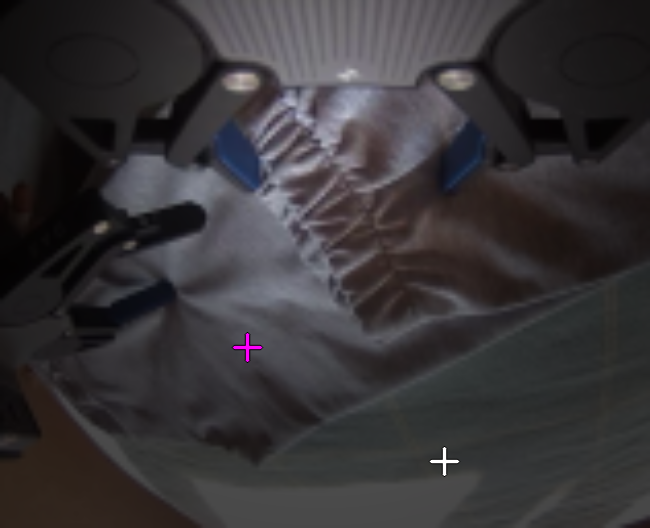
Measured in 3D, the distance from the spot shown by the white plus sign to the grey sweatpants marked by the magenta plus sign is 19.8 cm.
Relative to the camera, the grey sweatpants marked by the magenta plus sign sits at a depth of 26.4 cm.
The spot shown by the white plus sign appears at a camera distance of 28.0 cm.
